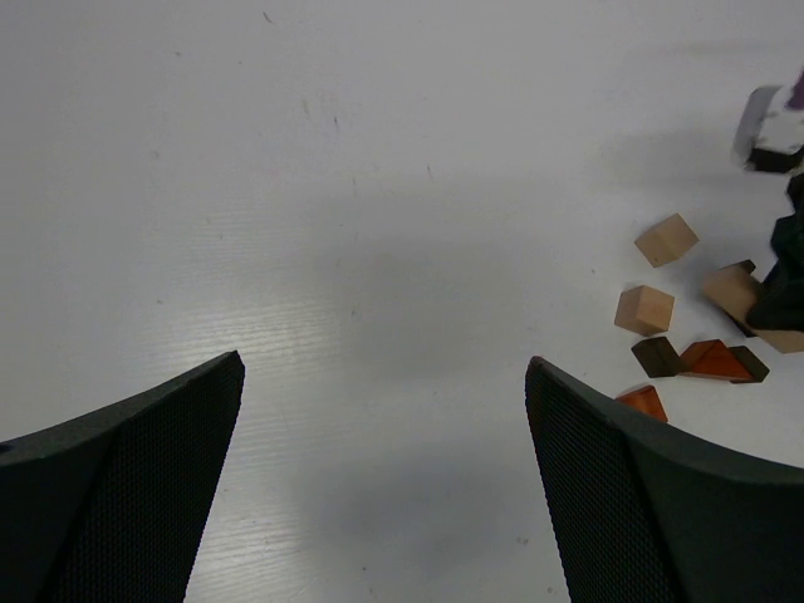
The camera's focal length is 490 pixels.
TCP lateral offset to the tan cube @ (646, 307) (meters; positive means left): -0.197
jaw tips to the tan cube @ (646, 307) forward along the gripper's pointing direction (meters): 0.164
